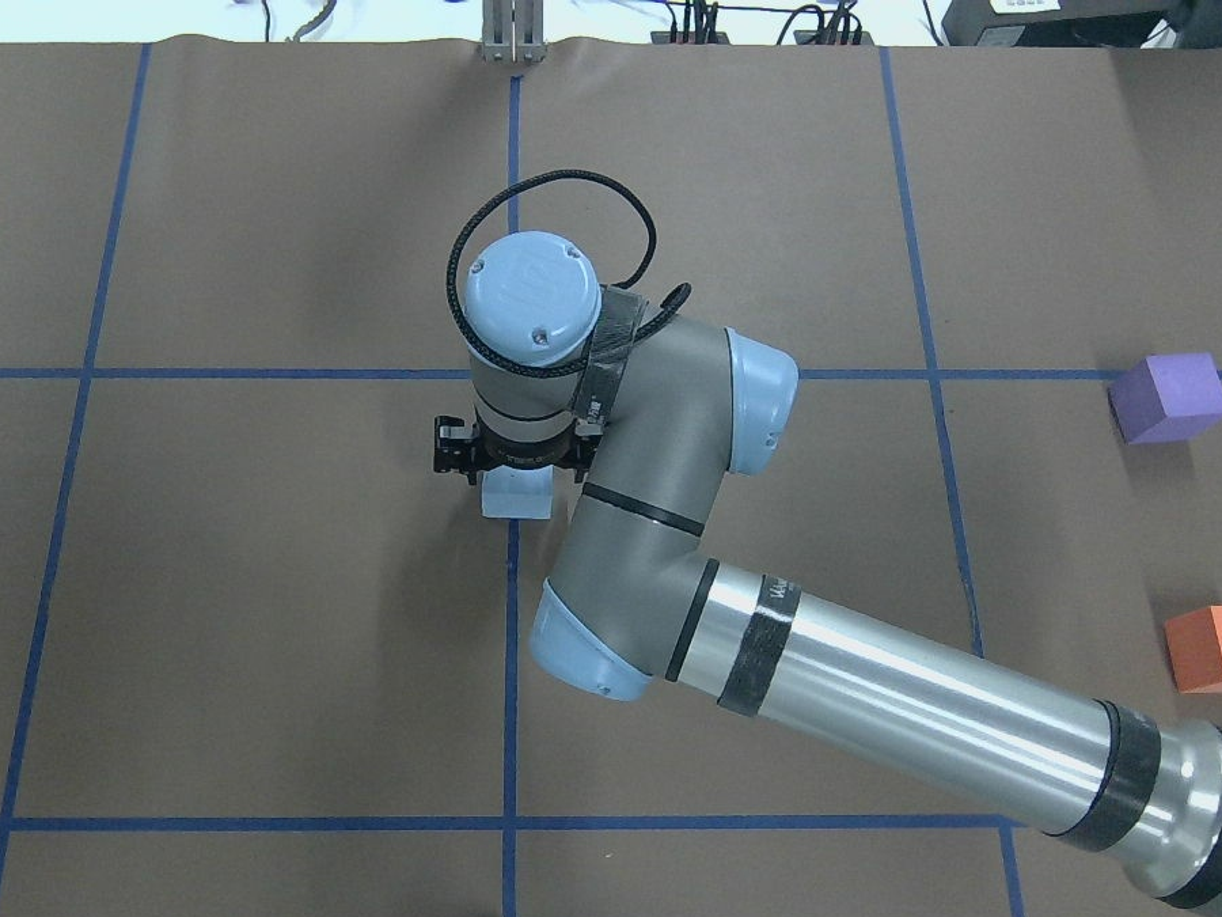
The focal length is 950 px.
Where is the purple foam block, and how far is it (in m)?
(1167, 397), 0.831 m
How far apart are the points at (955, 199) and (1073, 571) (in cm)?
39.8
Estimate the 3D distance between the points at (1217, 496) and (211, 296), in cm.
95.7
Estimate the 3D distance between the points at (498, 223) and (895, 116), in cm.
44.5
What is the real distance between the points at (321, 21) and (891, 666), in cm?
106.8
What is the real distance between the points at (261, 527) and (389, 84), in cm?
50.8
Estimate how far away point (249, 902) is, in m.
0.73
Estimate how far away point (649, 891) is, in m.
0.74
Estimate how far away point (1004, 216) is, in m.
0.97
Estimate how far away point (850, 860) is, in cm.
75.1
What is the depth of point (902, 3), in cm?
121.0
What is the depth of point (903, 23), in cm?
119.8
